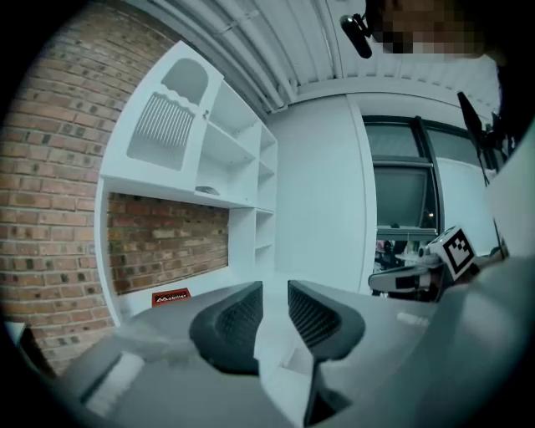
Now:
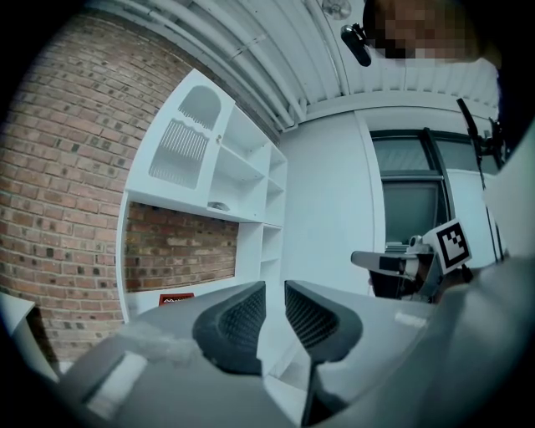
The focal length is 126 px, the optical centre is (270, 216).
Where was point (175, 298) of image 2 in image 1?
[169, 295]
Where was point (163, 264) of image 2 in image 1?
[151, 260]
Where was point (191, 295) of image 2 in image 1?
[186, 291]
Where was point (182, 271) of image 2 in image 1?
[173, 265]
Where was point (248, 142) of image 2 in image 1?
[237, 121]
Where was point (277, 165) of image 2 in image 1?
[268, 146]
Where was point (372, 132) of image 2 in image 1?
[364, 117]
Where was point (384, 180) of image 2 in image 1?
[375, 165]
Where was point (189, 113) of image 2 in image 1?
[173, 86]
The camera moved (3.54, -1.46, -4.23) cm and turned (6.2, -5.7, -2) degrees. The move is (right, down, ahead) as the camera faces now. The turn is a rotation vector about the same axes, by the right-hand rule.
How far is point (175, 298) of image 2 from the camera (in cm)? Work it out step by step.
Match in image 1: (169, 295)
Lens distortion: too large to triangulate
Estimated depth: about 44.6 cm
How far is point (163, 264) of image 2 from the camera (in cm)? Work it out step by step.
Match in image 1: (151, 260)
Lens distortion: too large to triangulate
Estimated depth: about 55.1 cm
